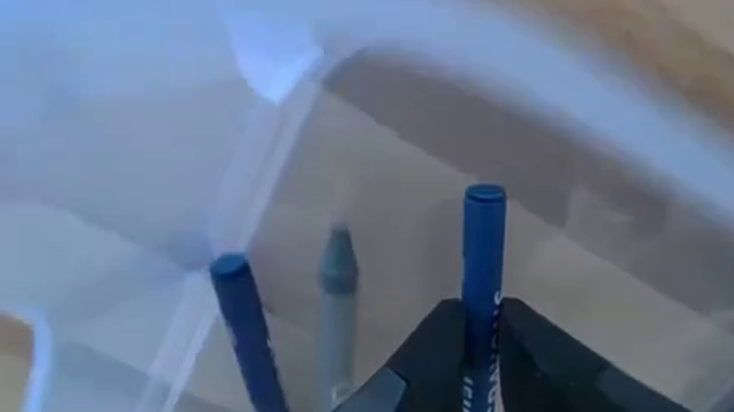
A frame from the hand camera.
Q: Need to align with the blue crayon near (481, 289): what's my horizontal and vertical correction, in centimeters? Positive means right and down.
A: [-0.2, -1.3]
Q: Side of the grey crayon near (334, 303) with respect to the end effector: left or right?
A: left
Q: Along the line the hand is pointing, how far ahead of the fingertips does the grey crayon near (334, 303) lie, in centimeters?
A: 0.8
Q: What depth does the camera see the blue crayon near (481, 289) at, in centimeters?
A: 9.4
